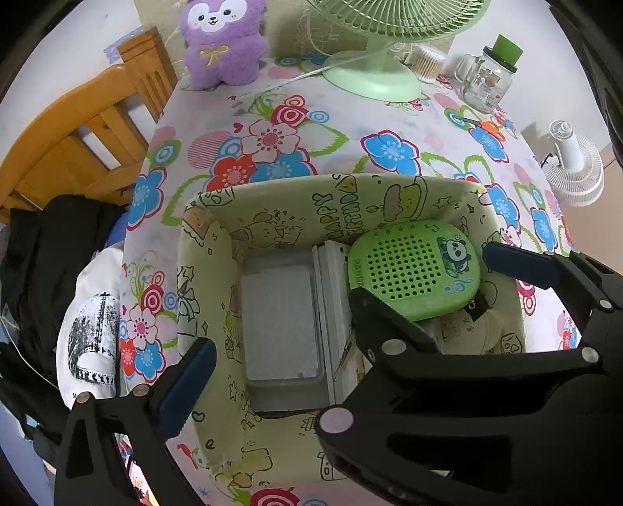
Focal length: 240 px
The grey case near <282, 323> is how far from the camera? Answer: 0.160 m.
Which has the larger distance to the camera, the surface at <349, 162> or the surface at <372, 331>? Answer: The surface at <349, 162>.
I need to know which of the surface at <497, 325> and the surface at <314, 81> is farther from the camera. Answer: The surface at <314, 81>.
